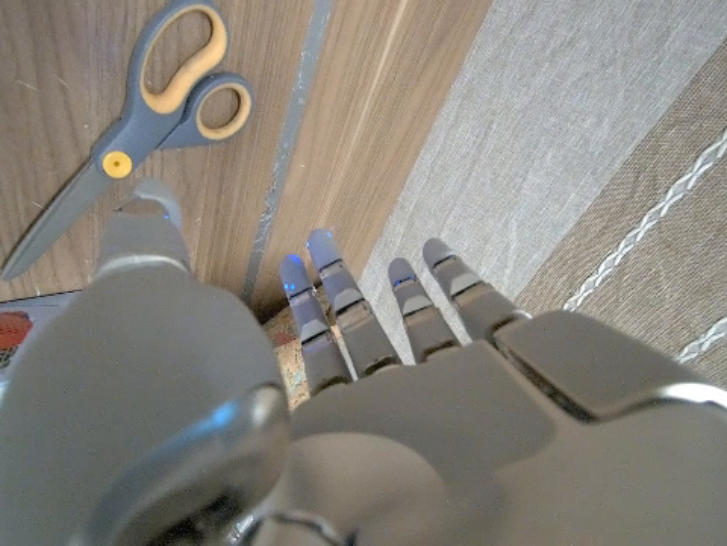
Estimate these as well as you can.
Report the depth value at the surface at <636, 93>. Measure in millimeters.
Around 366 mm.
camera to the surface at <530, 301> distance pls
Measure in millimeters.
Approximately 466 mm.
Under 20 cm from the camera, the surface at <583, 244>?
no
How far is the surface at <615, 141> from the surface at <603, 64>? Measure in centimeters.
It's about 7.4 cm.
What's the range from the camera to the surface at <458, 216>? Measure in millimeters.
The camera is 506 mm from the surface at <458, 216>.
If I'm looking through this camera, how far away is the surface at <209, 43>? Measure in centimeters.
Approximately 21.8 cm.
